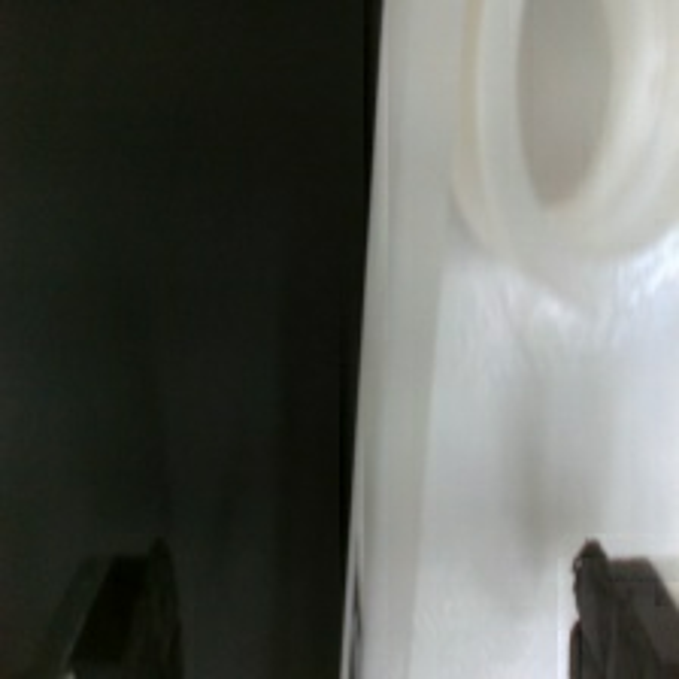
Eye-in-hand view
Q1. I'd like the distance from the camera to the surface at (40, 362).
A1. 10.0 centimeters

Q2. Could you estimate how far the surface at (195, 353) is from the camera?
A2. 10.1 centimeters

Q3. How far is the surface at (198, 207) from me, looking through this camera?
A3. 9.7 centimeters

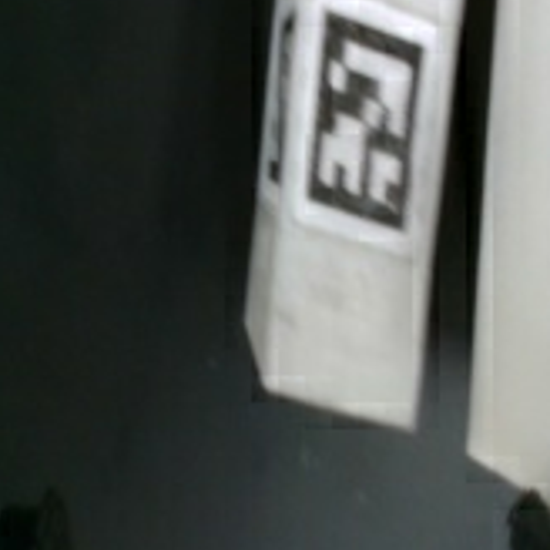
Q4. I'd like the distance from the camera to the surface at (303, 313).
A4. 10.6 centimeters

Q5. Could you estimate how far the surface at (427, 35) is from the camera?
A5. 10.5 centimeters

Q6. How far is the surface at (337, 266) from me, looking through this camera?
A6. 10.6 centimeters

